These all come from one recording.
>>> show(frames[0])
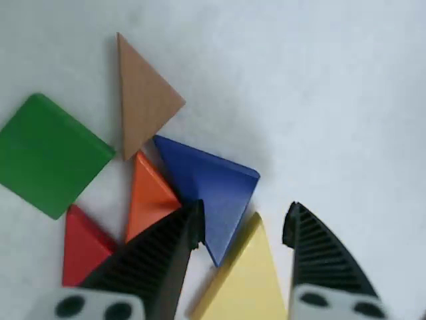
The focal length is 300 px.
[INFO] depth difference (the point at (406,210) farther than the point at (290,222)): 5 cm.
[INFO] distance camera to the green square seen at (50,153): 11 cm.
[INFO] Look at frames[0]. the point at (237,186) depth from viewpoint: 13 cm.
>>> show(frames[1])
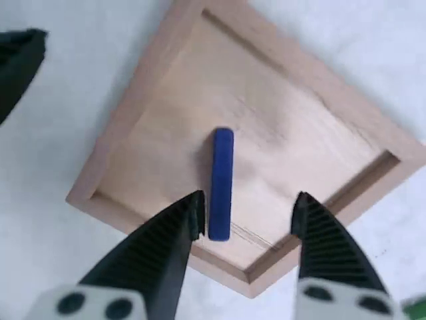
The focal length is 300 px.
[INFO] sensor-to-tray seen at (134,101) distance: 13 cm.
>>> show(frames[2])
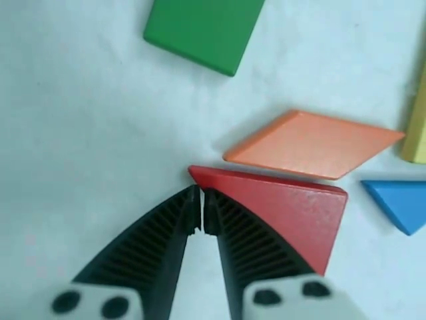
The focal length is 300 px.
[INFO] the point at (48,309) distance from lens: 7 cm.
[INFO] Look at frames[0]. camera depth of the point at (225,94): 13 cm.
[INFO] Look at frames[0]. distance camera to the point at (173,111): 12 cm.
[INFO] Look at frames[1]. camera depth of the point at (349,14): 11 cm.
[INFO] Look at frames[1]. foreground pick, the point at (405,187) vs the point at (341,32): The point at (341,32).
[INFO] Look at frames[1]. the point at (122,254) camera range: 9 cm.
